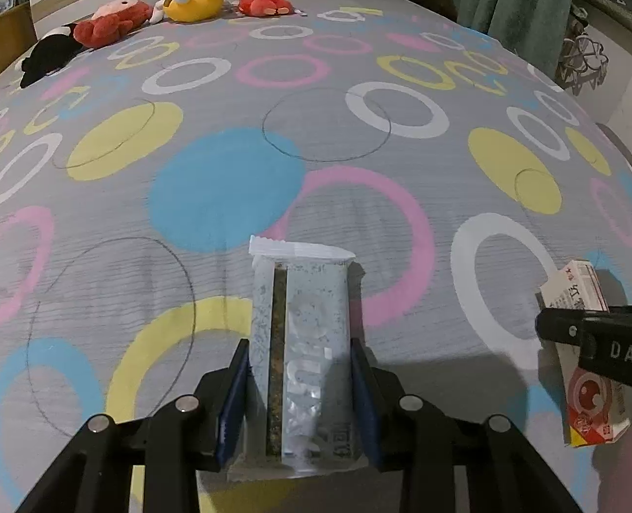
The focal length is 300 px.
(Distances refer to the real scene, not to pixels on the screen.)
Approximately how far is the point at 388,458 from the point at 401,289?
0.098 m

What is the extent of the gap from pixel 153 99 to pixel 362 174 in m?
0.226

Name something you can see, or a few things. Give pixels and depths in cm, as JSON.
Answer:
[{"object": "grey cover", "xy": [253, 112], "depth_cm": 22.8}, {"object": "silvery snack wrapper", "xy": [302, 333], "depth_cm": 10.7}]

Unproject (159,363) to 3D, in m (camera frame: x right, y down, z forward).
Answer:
(-0.070, 0.048, 0.116)

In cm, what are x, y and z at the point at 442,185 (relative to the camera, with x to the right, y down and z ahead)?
(9.0, -5.1, 19.8)

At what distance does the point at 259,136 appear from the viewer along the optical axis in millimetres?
208

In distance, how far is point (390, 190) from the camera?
0.188m

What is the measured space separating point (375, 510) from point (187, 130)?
27.0 cm

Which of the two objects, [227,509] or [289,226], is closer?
[227,509]

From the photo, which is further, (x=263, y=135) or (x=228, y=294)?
(x=263, y=135)

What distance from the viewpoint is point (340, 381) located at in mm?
98

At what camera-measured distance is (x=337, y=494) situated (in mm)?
95

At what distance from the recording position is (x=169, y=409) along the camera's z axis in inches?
2.61

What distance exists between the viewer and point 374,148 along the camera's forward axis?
0.697 ft

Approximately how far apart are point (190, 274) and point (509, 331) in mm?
176

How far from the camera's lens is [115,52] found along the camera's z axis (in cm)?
37.2

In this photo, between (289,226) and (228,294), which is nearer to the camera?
(228,294)

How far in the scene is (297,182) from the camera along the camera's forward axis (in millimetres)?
184
